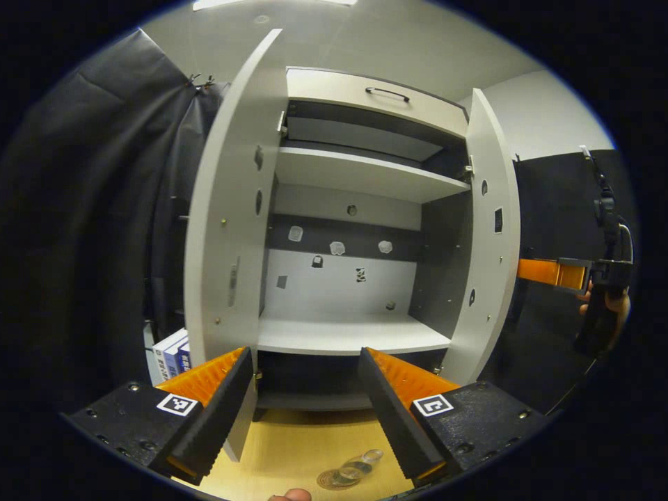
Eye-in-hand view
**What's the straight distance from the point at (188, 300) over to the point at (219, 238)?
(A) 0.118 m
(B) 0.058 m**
B

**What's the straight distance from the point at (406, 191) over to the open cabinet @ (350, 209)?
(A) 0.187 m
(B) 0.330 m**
A

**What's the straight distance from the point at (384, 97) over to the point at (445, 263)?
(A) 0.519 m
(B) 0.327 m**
A

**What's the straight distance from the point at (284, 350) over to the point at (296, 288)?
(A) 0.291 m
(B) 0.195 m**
A

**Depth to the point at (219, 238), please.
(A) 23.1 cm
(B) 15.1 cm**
B

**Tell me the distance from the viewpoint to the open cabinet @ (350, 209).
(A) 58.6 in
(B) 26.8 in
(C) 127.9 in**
B

